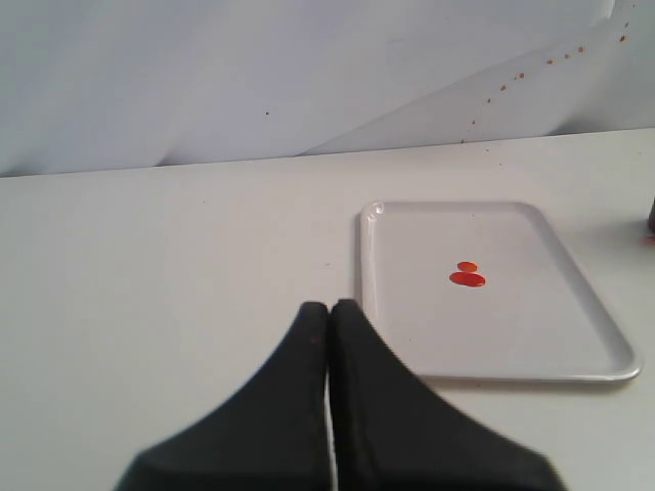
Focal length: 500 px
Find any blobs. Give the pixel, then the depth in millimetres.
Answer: (468, 279), 451 mm
